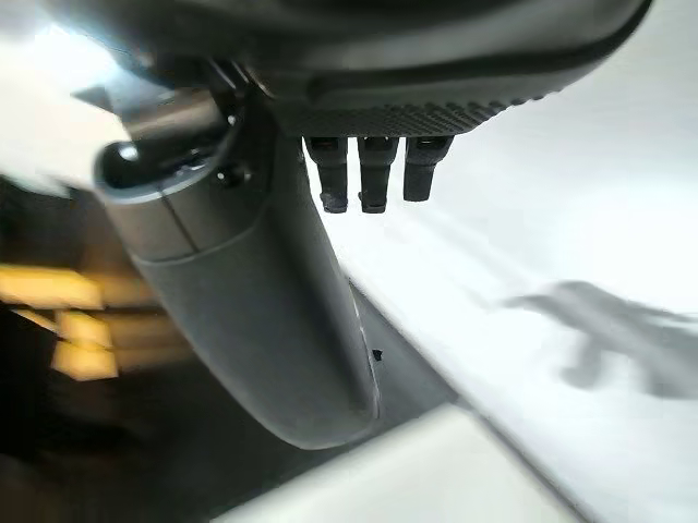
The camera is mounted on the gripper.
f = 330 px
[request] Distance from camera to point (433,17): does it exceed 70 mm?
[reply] No
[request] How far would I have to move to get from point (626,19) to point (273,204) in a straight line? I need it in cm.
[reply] Roughly 6 cm
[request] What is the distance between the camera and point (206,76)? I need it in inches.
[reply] Roughly 2 in
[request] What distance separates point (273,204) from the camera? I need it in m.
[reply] Roughly 0.06 m
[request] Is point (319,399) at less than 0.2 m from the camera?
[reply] Yes
